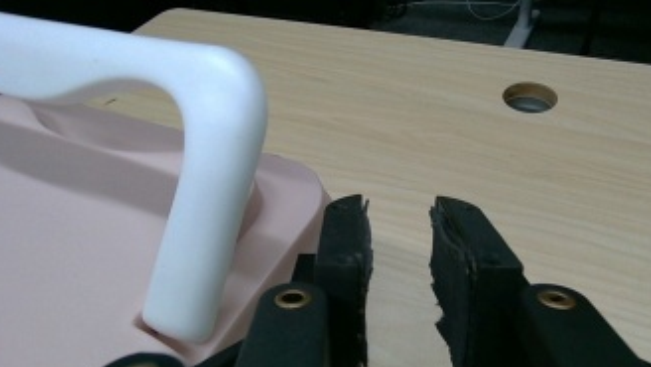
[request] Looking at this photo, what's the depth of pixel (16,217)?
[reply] 202 millimeters
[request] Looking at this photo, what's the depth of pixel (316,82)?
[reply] 475 millimeters
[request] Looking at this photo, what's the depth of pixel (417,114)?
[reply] 411 millimeters
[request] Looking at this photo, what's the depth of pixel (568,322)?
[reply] 59 millimeters
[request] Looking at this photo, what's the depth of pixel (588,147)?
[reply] 343 millimeters
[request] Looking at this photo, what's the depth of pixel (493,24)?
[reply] 1713 millimeters
